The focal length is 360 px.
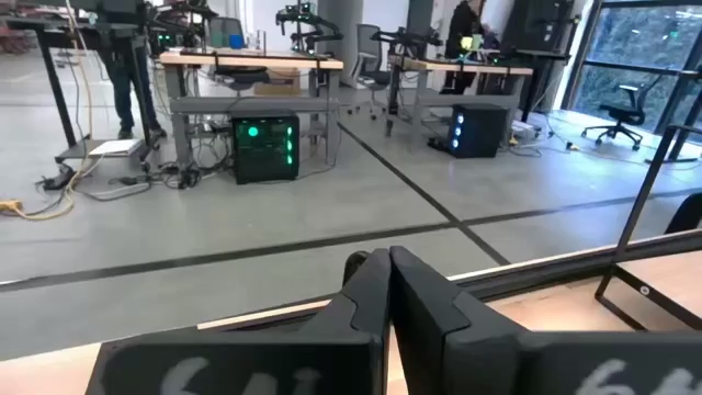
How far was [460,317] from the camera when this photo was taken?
0.06m

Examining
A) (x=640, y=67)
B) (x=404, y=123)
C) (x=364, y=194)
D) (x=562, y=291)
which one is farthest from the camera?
(x=640, y=67)

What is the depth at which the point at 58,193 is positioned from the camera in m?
2.16

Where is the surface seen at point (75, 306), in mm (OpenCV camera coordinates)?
(-1101, 417, 1384)

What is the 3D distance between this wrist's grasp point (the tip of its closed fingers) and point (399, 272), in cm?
2.3

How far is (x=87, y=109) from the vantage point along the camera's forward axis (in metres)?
3.25

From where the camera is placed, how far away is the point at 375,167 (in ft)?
9.73

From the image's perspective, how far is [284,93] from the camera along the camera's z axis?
2.93 metres

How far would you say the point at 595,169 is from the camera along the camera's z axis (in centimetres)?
328.9

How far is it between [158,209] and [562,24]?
406.5 cm

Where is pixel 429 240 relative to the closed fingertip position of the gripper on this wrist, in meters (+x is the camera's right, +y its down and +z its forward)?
(0.409, 0.204, 1.883)

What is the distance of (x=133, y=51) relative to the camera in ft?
7.58

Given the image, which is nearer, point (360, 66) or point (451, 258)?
point (451, 258)

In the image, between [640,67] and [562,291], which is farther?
[640,67]

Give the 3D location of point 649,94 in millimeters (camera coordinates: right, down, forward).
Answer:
(3344, -1200, 3977)

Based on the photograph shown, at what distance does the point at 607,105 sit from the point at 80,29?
506.3cm

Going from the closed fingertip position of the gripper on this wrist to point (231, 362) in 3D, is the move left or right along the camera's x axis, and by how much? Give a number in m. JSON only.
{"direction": "left", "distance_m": 0.022}

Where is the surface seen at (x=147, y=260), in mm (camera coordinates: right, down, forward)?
(-980, 282, 1670)

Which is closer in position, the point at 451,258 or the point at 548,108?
the point at 451,258

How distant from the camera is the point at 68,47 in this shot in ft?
7.01

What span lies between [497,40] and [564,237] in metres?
2.26

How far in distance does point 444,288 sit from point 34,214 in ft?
8.46

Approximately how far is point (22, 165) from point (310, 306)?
3146 millimetres

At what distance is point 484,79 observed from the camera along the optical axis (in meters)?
3.49

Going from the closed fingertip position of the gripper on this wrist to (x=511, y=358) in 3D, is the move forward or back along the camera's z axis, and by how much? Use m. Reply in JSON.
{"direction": "back", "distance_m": 0.071}

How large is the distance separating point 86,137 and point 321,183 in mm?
1840

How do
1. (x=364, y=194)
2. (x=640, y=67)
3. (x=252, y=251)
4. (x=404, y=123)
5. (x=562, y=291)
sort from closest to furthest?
(x=562, y=291) < (x=252, y=251) < (x=364, y=194) < (x=404, y=123) < (x=640, y=67)
